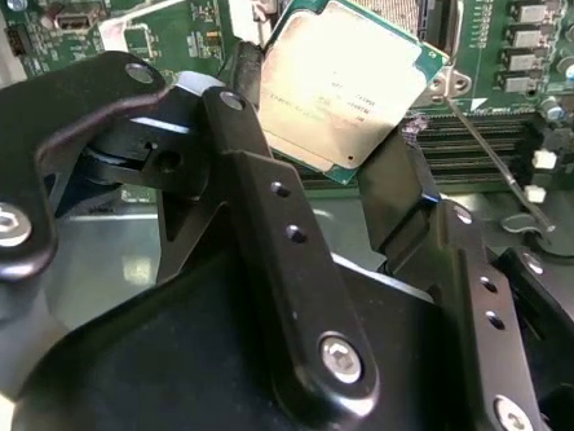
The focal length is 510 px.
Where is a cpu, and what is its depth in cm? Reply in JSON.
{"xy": [340, 86], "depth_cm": 14.1}
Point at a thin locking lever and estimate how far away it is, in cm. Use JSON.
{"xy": [500, 166], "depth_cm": 22.1}
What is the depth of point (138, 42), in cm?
21.4
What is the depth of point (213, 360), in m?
0.061
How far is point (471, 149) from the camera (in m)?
0.240
